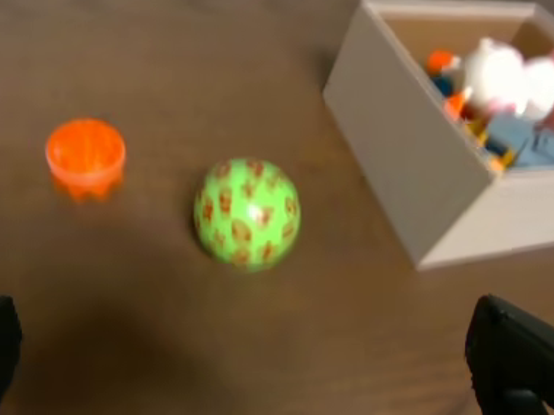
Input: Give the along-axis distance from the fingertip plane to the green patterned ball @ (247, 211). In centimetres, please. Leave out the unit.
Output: 15.3
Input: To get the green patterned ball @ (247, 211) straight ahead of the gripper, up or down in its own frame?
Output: down
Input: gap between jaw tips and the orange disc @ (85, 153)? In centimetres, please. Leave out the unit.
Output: 24.6
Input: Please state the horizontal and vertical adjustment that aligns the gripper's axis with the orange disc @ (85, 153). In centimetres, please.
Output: 10.0 to the left / 6.7 down
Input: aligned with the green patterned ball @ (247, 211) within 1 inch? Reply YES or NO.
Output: NO
